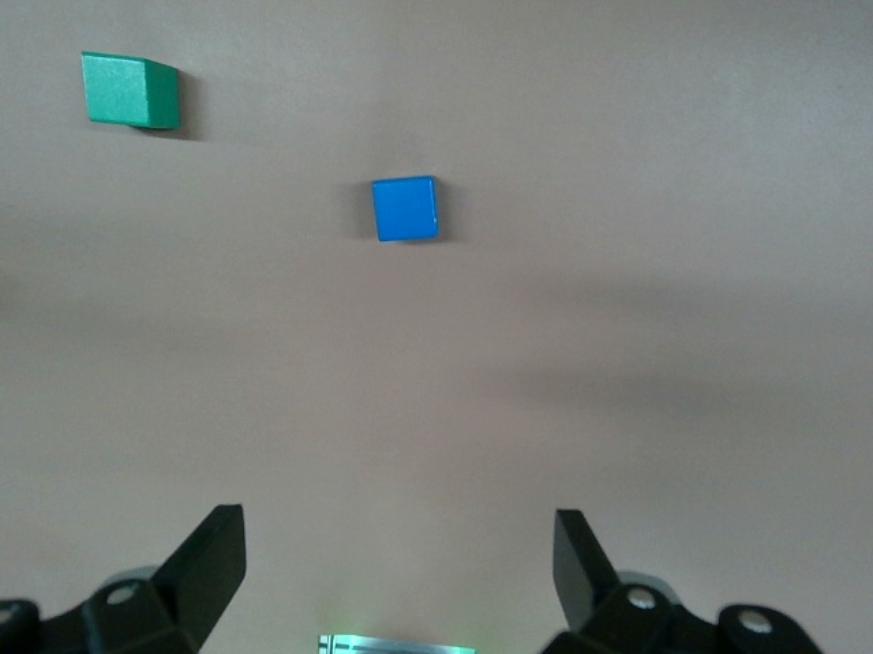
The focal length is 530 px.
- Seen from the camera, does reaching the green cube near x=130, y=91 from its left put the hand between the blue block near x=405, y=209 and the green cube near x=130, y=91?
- no
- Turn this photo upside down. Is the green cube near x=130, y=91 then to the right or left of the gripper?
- right
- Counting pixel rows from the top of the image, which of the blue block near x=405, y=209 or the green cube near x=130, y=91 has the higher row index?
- the blue block
